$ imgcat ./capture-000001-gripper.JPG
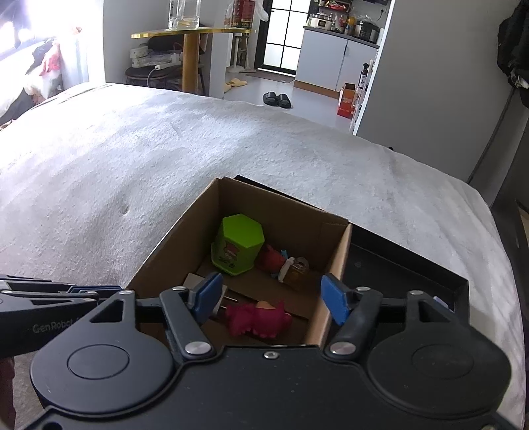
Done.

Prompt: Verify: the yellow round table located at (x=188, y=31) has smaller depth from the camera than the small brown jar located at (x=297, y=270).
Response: no

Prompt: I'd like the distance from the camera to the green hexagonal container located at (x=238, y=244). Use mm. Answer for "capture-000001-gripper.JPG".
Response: 247

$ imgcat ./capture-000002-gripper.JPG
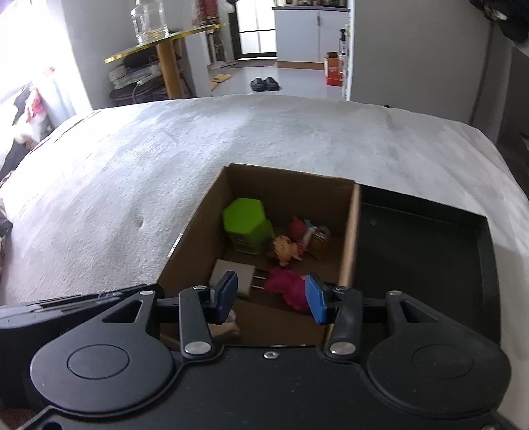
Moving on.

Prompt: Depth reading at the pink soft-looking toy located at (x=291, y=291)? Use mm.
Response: 237

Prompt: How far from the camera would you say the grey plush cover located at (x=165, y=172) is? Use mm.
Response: 451

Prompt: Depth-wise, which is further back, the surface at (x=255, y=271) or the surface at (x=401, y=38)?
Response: surface at (x=401, y=38)

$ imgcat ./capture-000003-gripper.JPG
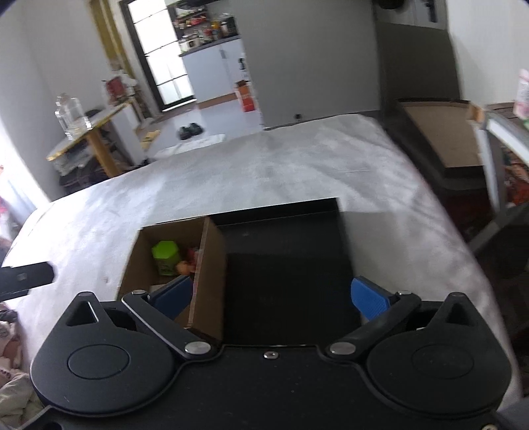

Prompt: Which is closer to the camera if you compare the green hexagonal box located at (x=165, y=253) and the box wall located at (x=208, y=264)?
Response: box wall

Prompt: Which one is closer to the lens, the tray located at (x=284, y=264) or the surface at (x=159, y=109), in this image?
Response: tray located at (x=284, y=264)

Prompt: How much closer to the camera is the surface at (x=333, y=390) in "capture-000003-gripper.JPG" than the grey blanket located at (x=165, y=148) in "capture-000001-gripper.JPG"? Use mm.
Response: 437

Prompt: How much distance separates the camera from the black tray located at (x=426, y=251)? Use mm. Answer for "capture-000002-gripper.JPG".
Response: 288

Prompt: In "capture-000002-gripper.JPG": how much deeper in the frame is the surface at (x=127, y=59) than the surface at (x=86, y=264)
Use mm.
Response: 924

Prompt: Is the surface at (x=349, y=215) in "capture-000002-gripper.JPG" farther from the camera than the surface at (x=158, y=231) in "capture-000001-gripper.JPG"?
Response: no

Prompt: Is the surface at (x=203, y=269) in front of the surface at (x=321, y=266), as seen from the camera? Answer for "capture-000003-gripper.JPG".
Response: yes

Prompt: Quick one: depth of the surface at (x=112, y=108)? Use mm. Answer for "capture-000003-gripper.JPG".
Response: 939

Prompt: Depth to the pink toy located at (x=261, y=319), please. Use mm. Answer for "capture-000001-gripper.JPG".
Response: 224

